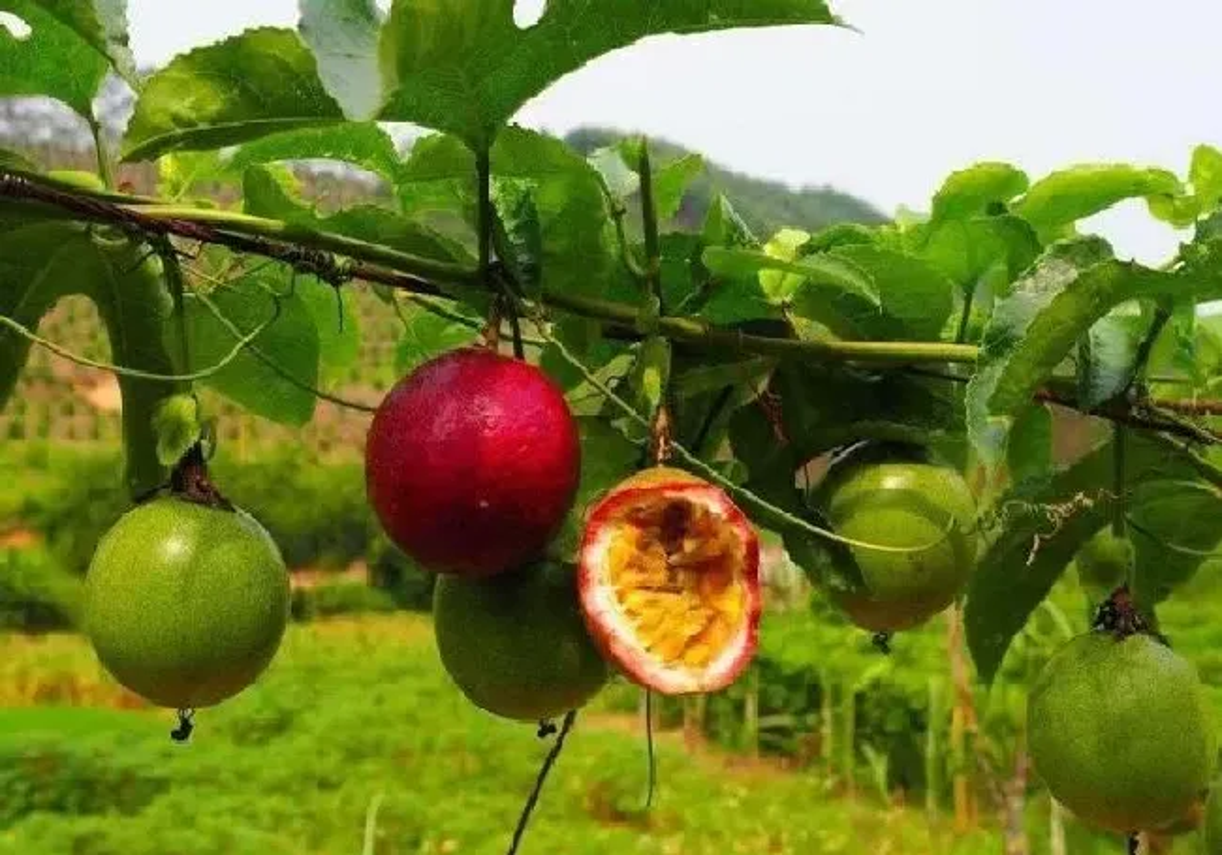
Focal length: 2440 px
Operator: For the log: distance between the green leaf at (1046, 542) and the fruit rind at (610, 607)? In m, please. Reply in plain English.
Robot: A string stretched from the green leaf at (1046, 542) to the fruit rind at (610, 607) would measure 0.262 m.
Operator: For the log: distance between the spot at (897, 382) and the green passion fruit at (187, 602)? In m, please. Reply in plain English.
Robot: A string stretched from the spot at (897, 382) to the green passion fruit at (187, 602) would measure 0.271 m.
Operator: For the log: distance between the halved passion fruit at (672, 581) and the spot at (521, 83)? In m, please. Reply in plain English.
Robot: A string stretched from the halved passion fruit at (672, 581) to the spot at (521, 83) would measure 0.145 m.
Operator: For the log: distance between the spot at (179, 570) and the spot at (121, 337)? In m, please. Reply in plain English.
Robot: A string stretched from the spot at (179, 570) to the spot at (121, 337) would measure 0.106 m.
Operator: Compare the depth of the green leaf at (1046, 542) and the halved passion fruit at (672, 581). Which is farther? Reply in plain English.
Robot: Looking at the green leaf at (1046, 542) and the halved passion fruit at (672, 581), the one further back is the green leaf.
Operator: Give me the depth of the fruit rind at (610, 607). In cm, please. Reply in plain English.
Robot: The fruit rind at (610, 607) has a depth from the camera of 67.0 cm.
